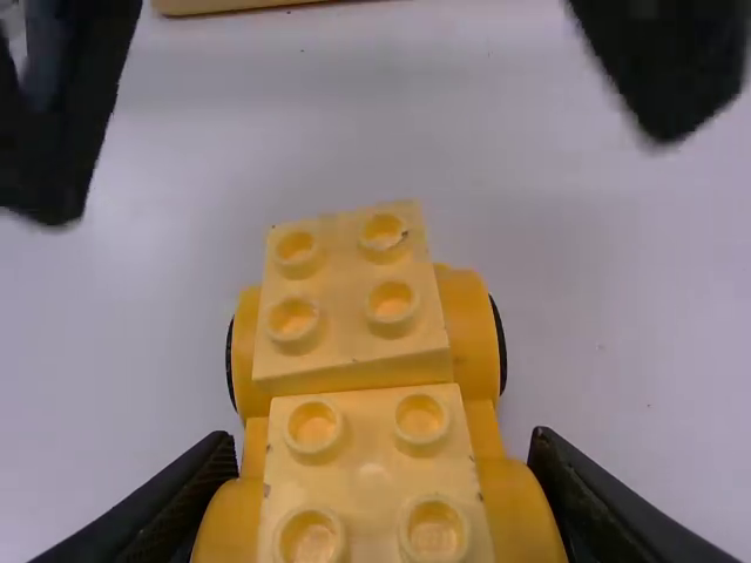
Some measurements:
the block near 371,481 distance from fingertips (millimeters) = 30
